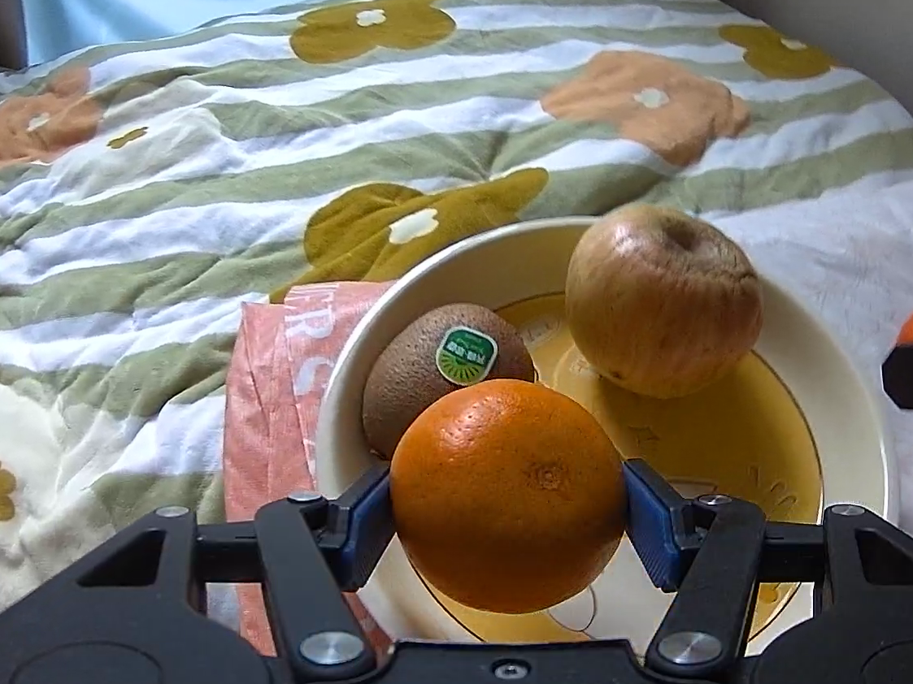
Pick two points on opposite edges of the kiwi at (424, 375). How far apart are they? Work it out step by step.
True span ≈ 5.9 cm
Edges: (361, 410), (514, 327)
Span in the image = √((514 - 361)² + (410 - 327)²) = 174 px
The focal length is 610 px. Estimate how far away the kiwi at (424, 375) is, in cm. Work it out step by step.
Depth = focal length × true span / span in the image = 610 × 5.9 / 174 = 20.7 cm
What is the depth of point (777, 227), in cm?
32.5
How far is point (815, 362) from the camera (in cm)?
22.2
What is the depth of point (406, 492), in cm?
12.3
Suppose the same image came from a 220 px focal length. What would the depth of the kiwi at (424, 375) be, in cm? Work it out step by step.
Depth = focal length × true span / span in the image = 220 × 5.9 / 174 = 7.5 cm
